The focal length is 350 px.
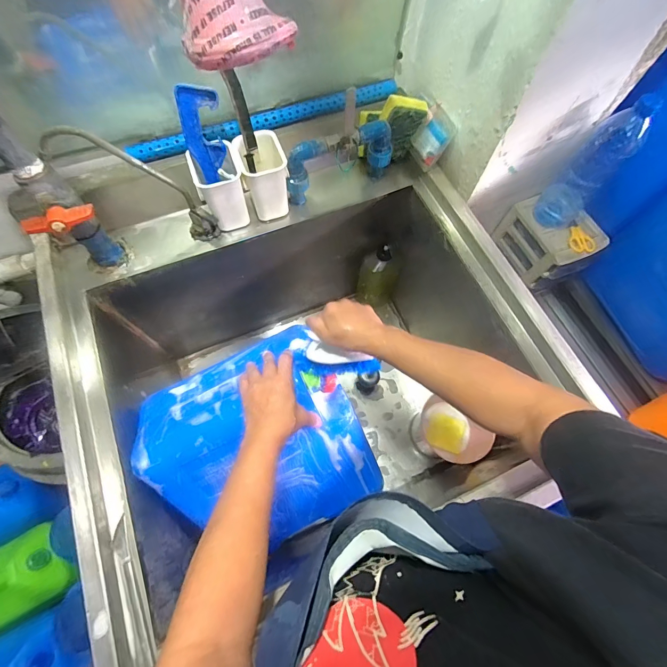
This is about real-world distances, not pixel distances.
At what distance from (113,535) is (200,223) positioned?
485 millimetres

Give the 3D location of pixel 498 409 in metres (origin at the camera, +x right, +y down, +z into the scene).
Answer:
(0.184, 0.085, 0.389)

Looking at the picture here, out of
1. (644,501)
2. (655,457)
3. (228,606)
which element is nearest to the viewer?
(644,501)

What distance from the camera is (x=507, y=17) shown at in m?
0.463

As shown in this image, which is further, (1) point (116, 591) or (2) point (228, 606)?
(1) point (116, 591)

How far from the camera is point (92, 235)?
0.551 meters

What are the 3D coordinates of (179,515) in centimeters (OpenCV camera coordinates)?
(-26.2, 31.1, 59.5)

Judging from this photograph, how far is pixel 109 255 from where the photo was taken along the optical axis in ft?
1.911

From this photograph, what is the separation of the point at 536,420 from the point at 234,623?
0.340 meters

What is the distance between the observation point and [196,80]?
0.568m

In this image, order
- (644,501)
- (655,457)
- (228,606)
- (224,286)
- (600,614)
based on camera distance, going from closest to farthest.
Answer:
(600,614), (644,501), (655,457), (228,606), (224,286)

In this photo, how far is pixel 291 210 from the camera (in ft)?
2.173

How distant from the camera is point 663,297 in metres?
0.725

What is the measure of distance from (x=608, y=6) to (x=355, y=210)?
17.24 inches

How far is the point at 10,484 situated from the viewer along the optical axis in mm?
904

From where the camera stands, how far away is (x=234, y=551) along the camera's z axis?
1.072 feet

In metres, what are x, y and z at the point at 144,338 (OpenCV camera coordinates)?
(-0.410, 0.011, 0.756)

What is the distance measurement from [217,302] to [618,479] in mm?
965

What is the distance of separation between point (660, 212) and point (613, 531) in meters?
0.718

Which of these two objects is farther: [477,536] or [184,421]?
[184,421]

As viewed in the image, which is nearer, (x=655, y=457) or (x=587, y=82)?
(x=655, y=457)

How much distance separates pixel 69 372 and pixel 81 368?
0.022 m

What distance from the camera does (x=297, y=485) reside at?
0.603 metres
